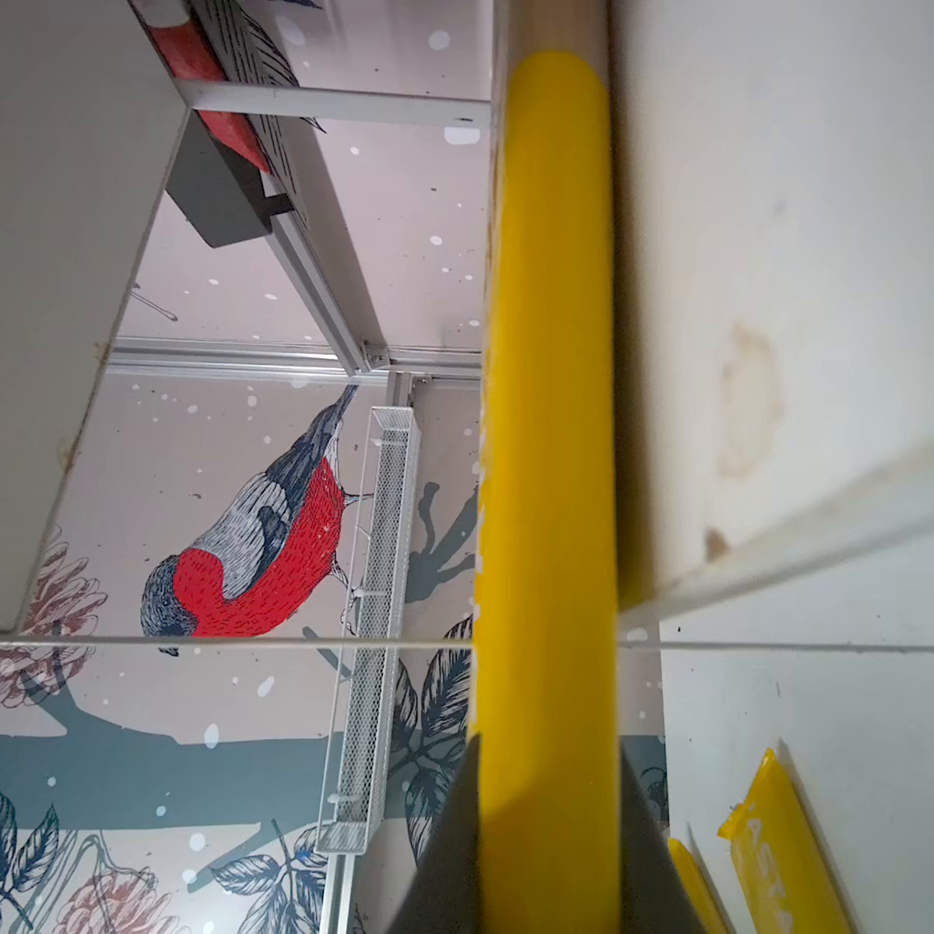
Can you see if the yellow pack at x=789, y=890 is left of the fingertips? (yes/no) no
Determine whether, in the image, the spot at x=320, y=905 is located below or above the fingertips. below
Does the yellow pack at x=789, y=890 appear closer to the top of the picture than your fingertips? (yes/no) no
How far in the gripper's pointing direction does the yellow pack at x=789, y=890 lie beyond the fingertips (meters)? 0.095m
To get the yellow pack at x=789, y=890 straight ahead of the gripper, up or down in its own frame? down
